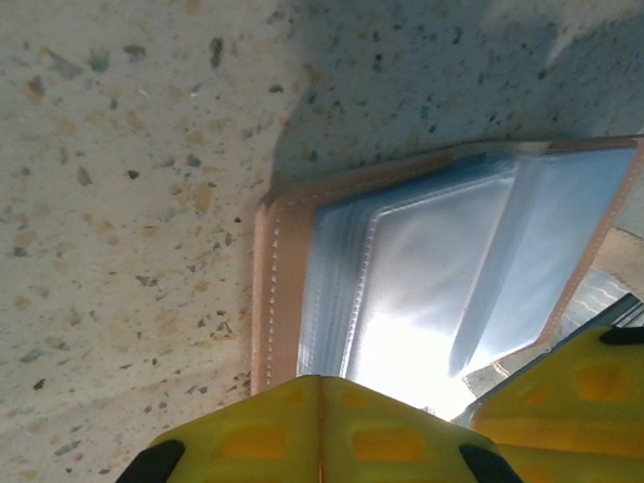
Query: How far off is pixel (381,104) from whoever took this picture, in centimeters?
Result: 9.2 centimeters
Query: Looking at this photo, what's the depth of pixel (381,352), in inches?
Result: 4.7 inches
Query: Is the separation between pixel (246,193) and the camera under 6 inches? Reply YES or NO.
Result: YES
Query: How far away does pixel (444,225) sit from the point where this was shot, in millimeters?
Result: 106 millimeters
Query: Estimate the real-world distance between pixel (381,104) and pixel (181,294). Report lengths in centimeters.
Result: 5.8 centimeters
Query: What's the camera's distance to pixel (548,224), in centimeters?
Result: 14.6 centimeters
